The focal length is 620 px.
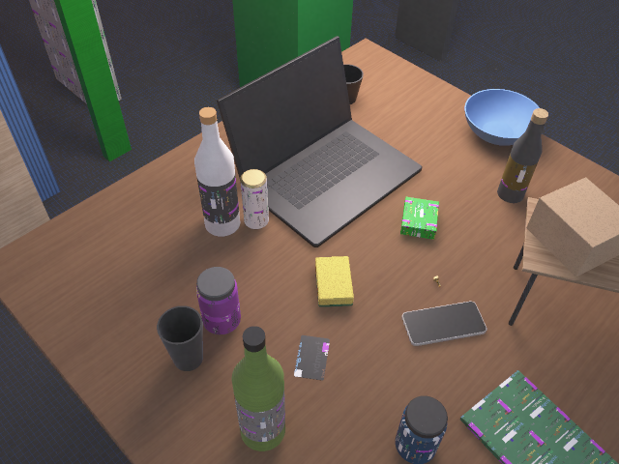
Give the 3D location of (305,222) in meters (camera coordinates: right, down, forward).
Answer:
(-0.009, -0.020, 1.335)

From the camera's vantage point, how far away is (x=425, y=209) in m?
1.344

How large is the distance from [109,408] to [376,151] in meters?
0.821

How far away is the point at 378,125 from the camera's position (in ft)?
5.143

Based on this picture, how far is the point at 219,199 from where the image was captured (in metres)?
1.237

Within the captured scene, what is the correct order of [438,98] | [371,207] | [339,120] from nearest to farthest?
[371,207]
[339,120]
[438,98]

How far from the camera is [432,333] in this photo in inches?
45.88

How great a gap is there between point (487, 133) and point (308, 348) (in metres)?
0.687

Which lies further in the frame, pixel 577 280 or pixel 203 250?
pixel 203 250

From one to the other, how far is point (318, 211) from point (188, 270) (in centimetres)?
30.8

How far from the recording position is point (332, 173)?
1434 millimetres

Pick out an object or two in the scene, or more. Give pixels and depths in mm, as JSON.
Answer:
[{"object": "jar", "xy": [219, 300], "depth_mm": 1080}, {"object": "laptop", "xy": [311, 145], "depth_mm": 1496}, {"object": "bottle", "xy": [523, 159], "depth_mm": 1303}]

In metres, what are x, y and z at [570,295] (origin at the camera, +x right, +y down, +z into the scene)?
(0.518, 0.126, 1.238)

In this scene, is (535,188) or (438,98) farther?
(438,98)

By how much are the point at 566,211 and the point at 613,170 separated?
5.490 ft

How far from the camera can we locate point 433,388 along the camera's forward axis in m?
1.103

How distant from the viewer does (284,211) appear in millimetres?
1356

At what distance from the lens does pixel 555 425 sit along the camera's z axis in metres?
1.049
